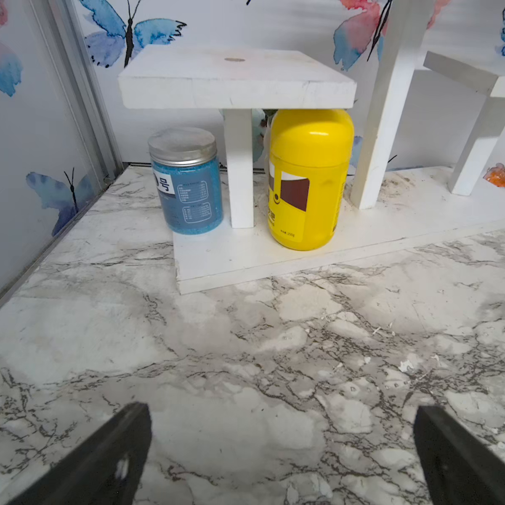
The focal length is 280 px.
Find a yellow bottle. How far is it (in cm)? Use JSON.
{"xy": [312, 135], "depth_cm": 21.5}
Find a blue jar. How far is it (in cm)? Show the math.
Pixel: (181, 148)
Endpoints: (156, 184), (218, 176)
Span in the image = sqrt((218 - 156)^2 + (184 - 176)^2) = 63 px
Actual span ≈ 5.8 cm
Depth = focal length * actual span / span in the image = 280 * 5.8 / 63 = 25.8 cm
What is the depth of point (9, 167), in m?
0.320
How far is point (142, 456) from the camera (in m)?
0.090
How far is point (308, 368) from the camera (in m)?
0.215
